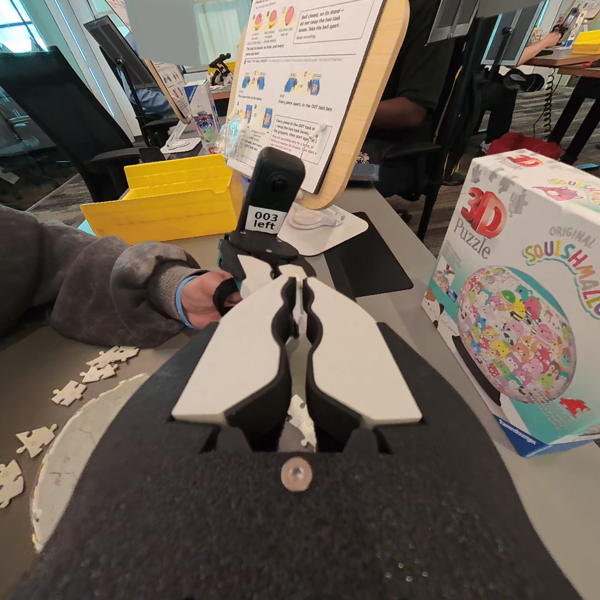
Is the spot at pixel (x=304, y=154) less than 560 millimeters out from the lens?
Yes
Where along the depth axis is the spot at pixel (x=452, y=196), counting from the camera? In mm, please.
Maybe 1956 millimeters.
distance from camera to the spot at pixel (x=231, y=463)? In mm, please.
It's roughly 51 millimeters from the lens.
Depth estimate for the spot at pixel (x=198, y=399), please. In mm, please.
67 millimeters from the camera.
Please give distance of the spot at pixel (x=231, y=463) from the spot at pixel (x=64, y=502). In mm, please.
About 194 millimeters.
The spot at pixel (x=27, y=150) to the spot at pixel (x=198, y=399), how far? In mm, please.
Just about 4669 millimeters.
please estimate depth for the spot at pixel (x=594, y=502)
In mm, please.
I'd estimate 202 millimeters.
Find the distance between the spot at pixel (x=27, y=150) and the camera. In mm, please.
Roughly 2972 millimeters.
